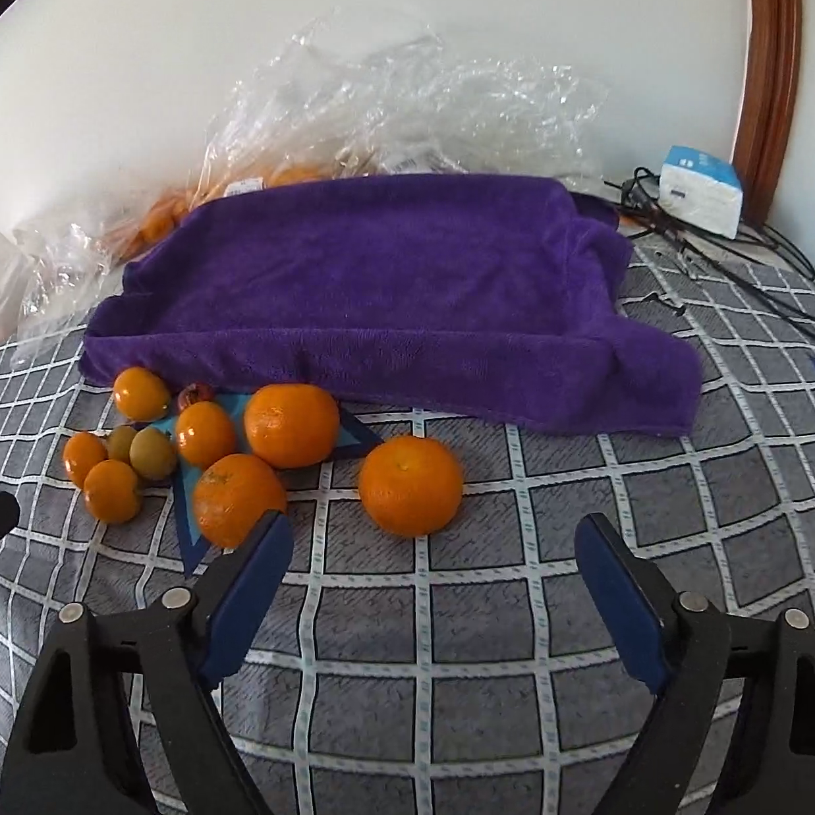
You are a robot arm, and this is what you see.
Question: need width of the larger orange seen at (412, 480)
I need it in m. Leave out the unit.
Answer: 0.039

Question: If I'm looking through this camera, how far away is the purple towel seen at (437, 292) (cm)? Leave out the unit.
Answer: 24.1

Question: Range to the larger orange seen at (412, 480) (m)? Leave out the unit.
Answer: 0.144

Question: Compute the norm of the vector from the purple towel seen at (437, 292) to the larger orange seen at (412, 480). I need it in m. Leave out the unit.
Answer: 0.137

